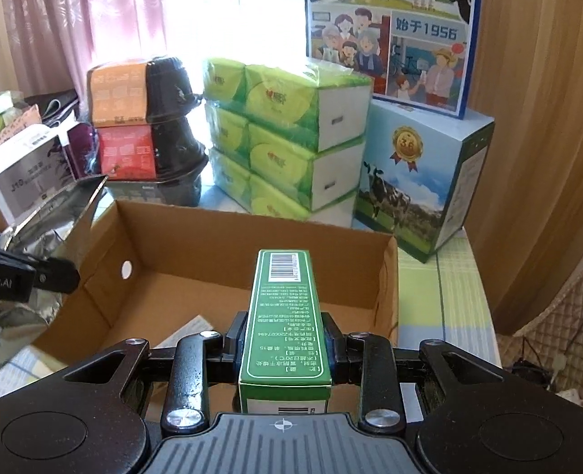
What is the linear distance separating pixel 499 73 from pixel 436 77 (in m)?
0.177

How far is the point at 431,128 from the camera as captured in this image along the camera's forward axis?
36.5cm

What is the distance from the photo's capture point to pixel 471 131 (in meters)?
0.356

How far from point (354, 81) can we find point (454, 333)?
329mm

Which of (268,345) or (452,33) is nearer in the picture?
(268,345)

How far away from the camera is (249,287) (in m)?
0.435

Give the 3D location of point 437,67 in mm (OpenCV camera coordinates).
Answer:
(181, -209, 353)

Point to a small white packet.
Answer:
(189, 329)

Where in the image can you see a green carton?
(286,311)

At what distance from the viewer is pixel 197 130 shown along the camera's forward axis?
1.698 feet

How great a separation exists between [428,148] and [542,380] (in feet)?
2.090

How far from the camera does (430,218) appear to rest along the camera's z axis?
1.403 feet

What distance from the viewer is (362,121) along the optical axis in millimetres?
392

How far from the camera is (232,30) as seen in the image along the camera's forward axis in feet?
4.238

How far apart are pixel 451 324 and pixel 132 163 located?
0.512m

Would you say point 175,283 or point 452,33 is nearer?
point 452,33

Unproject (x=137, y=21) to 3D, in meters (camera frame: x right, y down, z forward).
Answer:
(-0.640, -0.905, 1.096)

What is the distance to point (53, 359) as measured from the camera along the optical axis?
0.219 metres

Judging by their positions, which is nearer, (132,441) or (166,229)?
(132,441)
